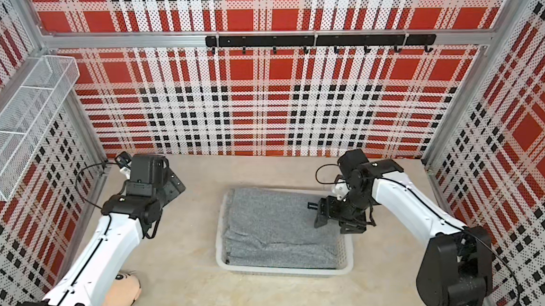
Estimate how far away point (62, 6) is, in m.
0.861
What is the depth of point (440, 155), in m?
1.211
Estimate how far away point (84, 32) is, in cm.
91.5
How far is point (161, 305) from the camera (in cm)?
90.6
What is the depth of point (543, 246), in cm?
79.6
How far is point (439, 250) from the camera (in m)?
0.511
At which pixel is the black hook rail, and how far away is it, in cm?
(243, 42), 89.8 cm
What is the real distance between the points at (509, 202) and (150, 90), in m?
1.049
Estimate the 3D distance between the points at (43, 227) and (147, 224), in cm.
51.3
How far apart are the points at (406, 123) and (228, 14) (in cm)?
68.8
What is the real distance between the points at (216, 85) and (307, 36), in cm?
31.4
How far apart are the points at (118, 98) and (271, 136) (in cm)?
52.1
